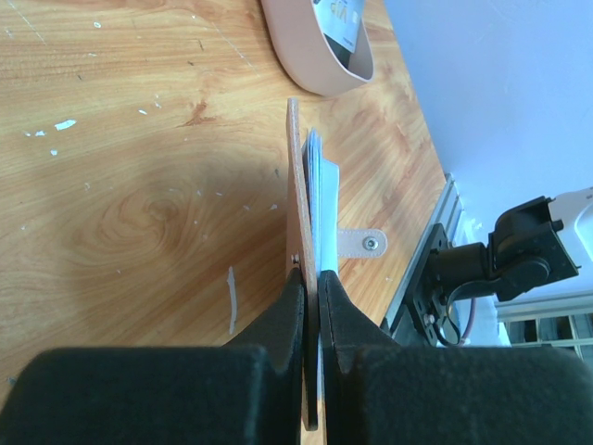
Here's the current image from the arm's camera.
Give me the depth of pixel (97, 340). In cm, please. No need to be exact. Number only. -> 15
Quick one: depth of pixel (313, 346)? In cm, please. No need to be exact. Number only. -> 10
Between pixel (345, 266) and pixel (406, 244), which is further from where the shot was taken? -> pixel (406, 244)
